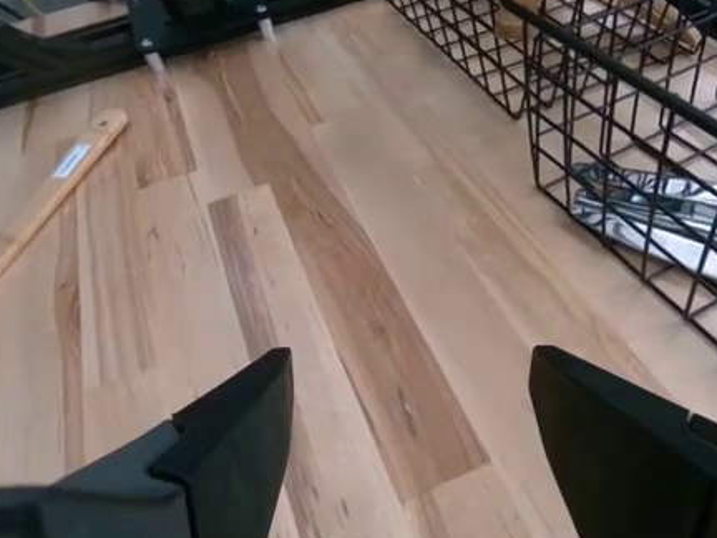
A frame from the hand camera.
how far away is the point at (x=58, y=283) from the camera in this shot
Measure in centimeters. Say it as you would aloud. thirty-four centimetres
Which is nearer to the camera, would you say: the point at (x=39, y=19) or the point at (x=92, y=168)? the point at (x=92, y=168)
Tell me the distance from the viewpoint to the point at (x=422, y=432). Measure in centimeters. Say it as you would aloud. twenty-four centimetres
Estimate the distance between the camera and the point at (x=679, y=246). Measure in centimeters. Say it as you would aloud. twenty-eight centimetres
Tell me how far into the scene the point at (x=75, y=311) sits, measured from the camera. Measure in centimeters. Say it as you would aloud. thirty-two centimetres
distance camera the point at (x=409, y=420)
Measure in centimeters. Say it as you would aloud. twenty-five centimetres
Tell me the distance between the point at (x=409, y=420) and the point at (x=679, y=246). Measure in centimeters. Say it as you would aloud. seventeen centimetres
